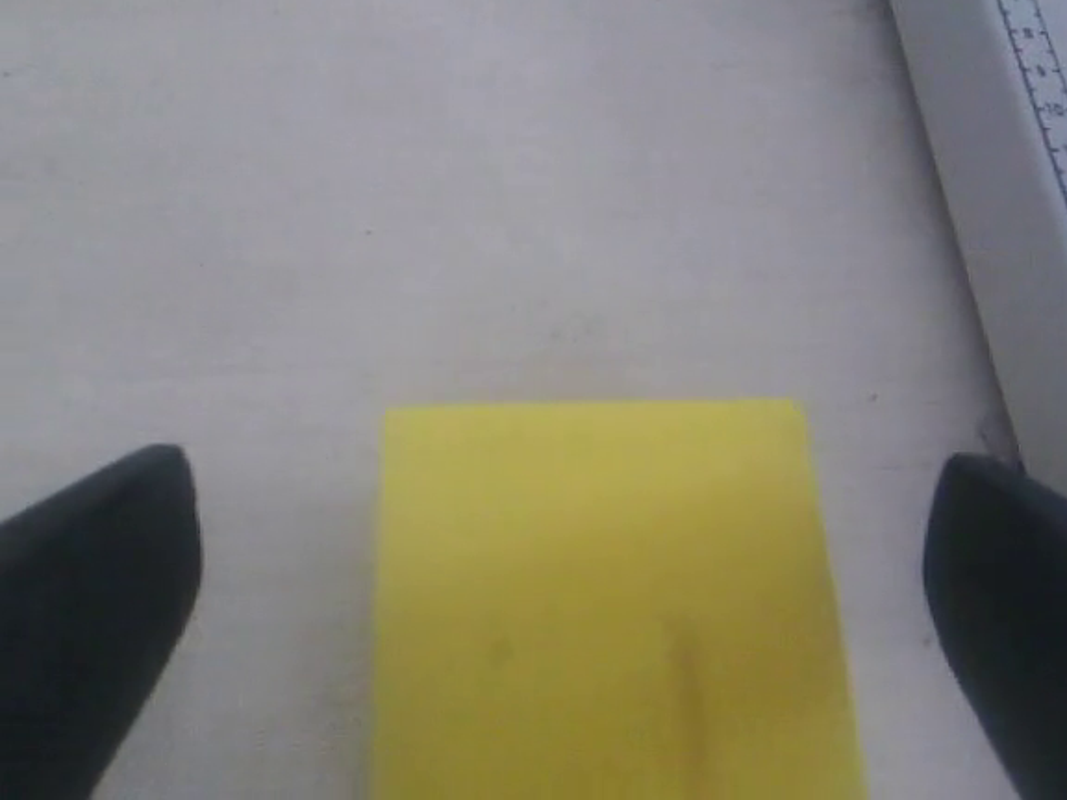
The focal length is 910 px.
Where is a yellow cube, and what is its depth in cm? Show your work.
Pixel: (612, 597)
Edges: (375, 600), (836, 600)
Apparent span = 836 - 375 = 461 px
Actual span ~ 6.0 cm
Distance = focal length * actual span / apparent span = 910 * 6.0 / 461 = 11.8 cm
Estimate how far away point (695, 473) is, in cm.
12.5
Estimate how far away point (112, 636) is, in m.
0.099
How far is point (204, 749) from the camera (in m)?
0.153
